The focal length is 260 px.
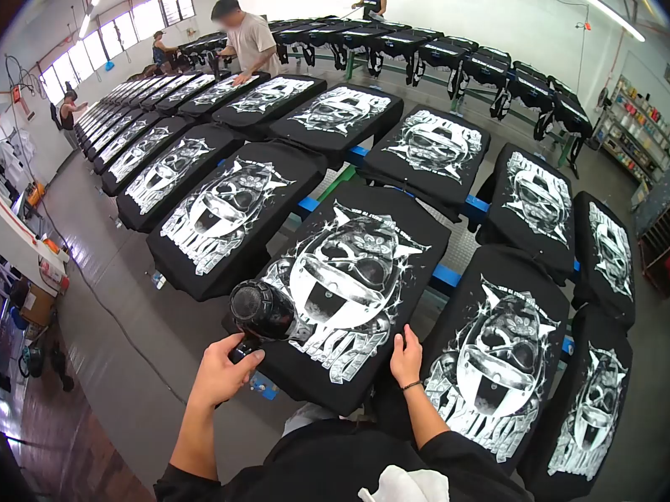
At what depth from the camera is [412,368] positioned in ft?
1.604

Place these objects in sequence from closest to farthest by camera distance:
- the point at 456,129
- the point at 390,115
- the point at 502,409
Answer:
the point at 502,409 → the point at 456,129 → the point at 390,115

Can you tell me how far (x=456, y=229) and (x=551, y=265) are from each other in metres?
1.207

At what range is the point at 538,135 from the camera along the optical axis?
1.916 m

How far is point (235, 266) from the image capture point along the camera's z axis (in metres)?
0.757

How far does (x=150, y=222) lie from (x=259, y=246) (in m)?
0.529

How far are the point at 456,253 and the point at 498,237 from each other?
88.4 cm

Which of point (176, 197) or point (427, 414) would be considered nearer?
point (427, 414)

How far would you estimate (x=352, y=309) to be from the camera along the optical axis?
636 mm

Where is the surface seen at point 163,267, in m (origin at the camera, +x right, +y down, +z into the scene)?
(-0.594, 0.057, 0.745)

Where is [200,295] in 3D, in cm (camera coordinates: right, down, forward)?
(-40.0, 13.1, 68.2)

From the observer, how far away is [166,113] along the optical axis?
139.6cm

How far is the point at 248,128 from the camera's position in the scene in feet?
3.677

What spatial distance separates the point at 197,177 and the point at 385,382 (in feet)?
3.442

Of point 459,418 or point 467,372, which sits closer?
point 459,418

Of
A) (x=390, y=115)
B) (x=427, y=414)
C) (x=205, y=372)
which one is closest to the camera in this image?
(x=205, y=372)

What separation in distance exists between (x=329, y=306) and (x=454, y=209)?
1.789 ft

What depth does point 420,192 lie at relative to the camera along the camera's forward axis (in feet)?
2.732

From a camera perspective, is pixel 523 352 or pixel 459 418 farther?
pixel 523 352

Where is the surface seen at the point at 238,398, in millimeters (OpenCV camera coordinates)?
(-617, 933, 1352)

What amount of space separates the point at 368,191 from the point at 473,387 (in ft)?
2.192

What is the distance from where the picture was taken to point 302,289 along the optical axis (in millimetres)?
673

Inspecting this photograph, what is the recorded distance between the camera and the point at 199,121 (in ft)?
4.109
